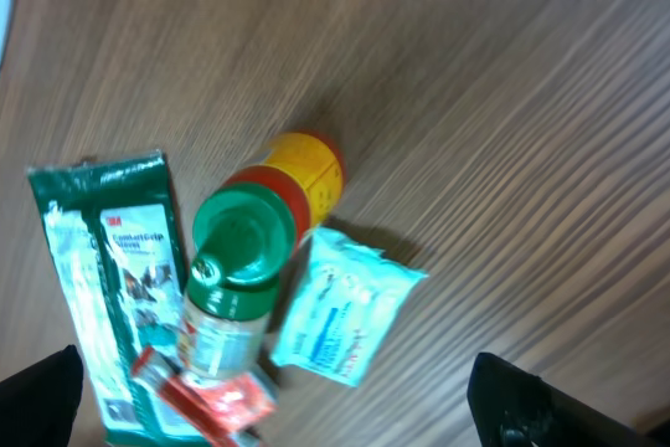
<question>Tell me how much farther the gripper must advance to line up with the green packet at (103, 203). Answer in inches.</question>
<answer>9.7in ahead.</answer>
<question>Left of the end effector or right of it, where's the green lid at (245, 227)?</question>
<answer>The green lid at (245, 227)? left.</answer>
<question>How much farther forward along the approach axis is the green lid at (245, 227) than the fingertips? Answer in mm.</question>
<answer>The green lid at (245, 227): 88mm.</answer>
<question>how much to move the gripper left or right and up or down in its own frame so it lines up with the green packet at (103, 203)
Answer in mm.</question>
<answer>Go 148mm to the left and 56mm down.</answer>
